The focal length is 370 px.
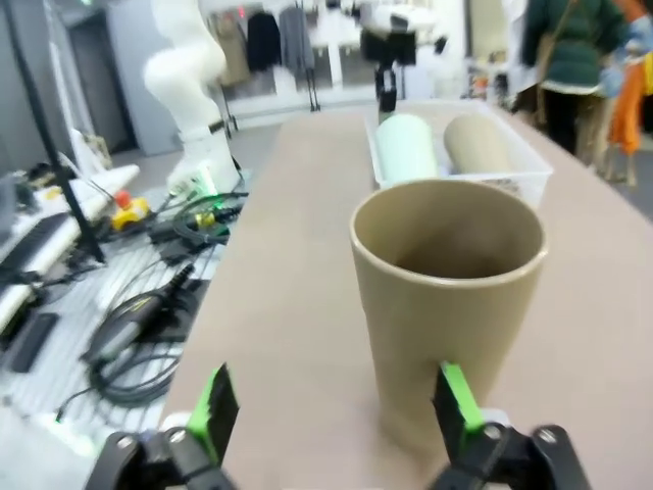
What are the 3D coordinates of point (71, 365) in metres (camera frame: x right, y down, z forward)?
(-0.432, 0.180, 0.504)

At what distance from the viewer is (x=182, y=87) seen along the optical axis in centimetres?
70.5

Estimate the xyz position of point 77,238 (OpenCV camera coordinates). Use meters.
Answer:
(-0.650, -0.055, 0.808)

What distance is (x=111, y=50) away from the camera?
3924 mm

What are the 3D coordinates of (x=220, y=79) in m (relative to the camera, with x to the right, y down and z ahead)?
(-1.131, -1.903, 3.494)

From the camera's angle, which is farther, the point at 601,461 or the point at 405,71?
the point at 405,71

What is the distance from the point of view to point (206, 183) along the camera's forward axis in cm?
86.6

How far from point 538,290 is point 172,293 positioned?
530mm

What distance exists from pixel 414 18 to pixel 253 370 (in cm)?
49.0

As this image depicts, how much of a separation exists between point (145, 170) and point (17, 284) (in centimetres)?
334.3

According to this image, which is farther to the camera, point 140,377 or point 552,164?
point 552,164

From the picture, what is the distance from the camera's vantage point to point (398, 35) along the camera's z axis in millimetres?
460

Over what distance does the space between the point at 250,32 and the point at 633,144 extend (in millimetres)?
3618

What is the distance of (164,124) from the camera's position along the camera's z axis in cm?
386.2

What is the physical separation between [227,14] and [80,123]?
73.58 inches

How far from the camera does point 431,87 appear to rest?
11.406 feet

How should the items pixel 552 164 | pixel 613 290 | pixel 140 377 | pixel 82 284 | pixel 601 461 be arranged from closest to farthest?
pixel 601 461, pixel 613 290, pixel 140 377, pixel 552 164, pixel 82 284

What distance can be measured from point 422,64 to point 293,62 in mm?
1361

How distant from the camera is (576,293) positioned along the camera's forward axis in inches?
12.35

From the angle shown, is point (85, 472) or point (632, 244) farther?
point (632, 244)

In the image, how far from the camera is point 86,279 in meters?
0.708

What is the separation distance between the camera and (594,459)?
0.183m

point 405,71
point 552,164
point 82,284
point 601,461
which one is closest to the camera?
point 601,461
